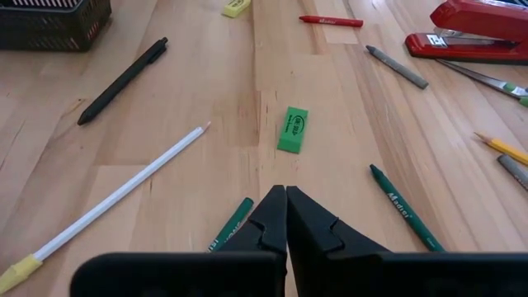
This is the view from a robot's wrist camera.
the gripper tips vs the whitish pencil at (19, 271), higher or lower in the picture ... higher
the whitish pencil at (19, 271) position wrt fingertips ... 0.166 m left, 0.078 m down and 0.036 m forward
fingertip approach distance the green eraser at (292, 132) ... 0.138 m
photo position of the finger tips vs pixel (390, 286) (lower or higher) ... higher
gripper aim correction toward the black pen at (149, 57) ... 0.136 m left and 0.048 m up
